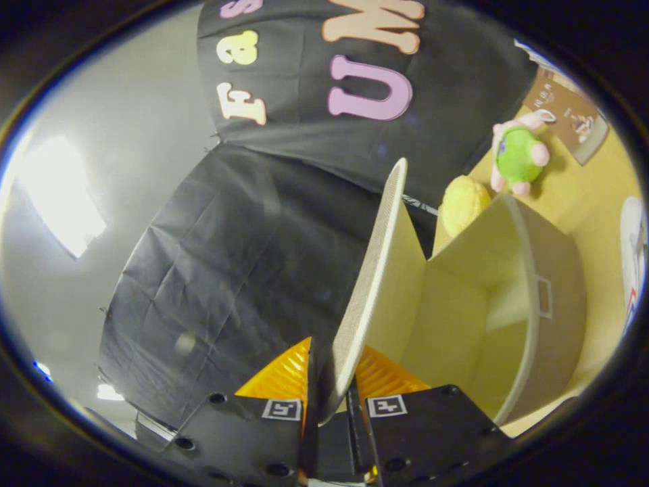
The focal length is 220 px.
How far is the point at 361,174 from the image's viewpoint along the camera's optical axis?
40.62 inches

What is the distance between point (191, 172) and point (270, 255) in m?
0.798

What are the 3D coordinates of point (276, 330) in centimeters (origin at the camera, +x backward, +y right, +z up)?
(-73.9, -17.6, -36.1)

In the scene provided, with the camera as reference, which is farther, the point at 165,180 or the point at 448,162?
the point at 165,180

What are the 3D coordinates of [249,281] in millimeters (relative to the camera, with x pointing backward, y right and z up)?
(-814, -293, -167)

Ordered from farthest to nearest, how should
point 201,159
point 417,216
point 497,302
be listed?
point 201,159
point 417,216
point 497,302

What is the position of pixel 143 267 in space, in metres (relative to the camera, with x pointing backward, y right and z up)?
(-0.796, -0.868, -0.119)

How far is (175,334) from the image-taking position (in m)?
0.687

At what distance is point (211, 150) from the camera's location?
1157 millimetres

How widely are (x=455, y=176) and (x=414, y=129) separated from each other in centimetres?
28.7

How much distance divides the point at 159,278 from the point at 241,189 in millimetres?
625

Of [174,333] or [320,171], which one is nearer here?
[174,333]

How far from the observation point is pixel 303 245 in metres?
0.893

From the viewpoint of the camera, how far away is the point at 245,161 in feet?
3.623

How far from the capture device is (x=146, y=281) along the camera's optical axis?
2.529 feet

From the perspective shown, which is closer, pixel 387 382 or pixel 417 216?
pixel 387 382

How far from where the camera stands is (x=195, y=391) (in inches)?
22.97

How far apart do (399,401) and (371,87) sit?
935 mm

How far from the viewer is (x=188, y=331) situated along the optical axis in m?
0.700

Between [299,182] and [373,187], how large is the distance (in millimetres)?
367

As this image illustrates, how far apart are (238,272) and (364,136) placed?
2.737 ft

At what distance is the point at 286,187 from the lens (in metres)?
1.025

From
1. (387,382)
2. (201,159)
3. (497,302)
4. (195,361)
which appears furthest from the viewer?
(201,159)
